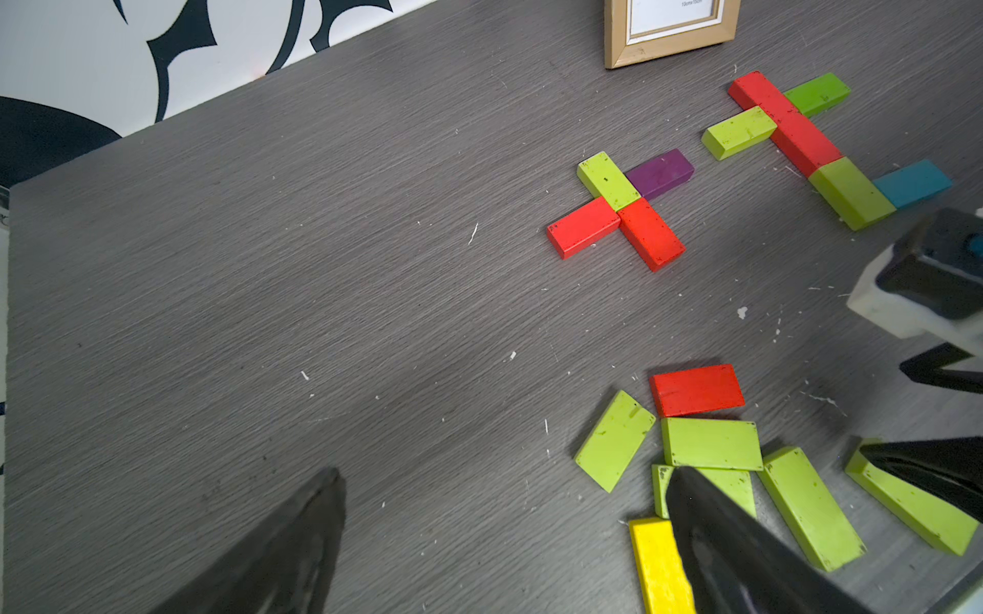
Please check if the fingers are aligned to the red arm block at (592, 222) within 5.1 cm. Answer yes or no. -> no
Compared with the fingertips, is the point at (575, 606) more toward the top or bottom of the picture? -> bottom
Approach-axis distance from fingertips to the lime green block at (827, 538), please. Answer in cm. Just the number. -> 6
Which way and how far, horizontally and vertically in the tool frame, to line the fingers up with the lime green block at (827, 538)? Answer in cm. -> right by 20, then down by 14
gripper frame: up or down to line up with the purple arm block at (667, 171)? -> up
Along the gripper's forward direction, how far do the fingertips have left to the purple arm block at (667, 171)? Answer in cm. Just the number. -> 27
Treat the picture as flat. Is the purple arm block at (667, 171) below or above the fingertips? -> above
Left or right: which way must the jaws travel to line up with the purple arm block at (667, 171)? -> right
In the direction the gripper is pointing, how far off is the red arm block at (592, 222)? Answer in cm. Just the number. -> 24
